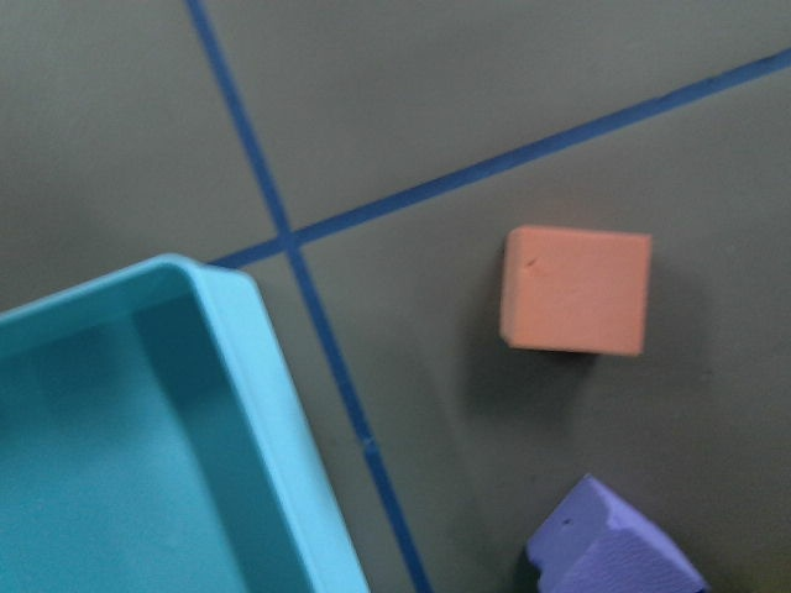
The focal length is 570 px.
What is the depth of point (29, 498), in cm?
37.5
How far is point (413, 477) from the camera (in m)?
0.359
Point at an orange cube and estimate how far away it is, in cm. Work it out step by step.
Location: (575, 284)
Edges: (570, 350), (579, 229)
Size in pixels = √((579 − 570)² + (350 − 229)²) = 121 px
Real size ≈ 6.0 cm
Depth = focal length × real size ÷ size in pixels = 570 × 6.0 ÷ 121 = 28.3 cm
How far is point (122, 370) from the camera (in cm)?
36.4
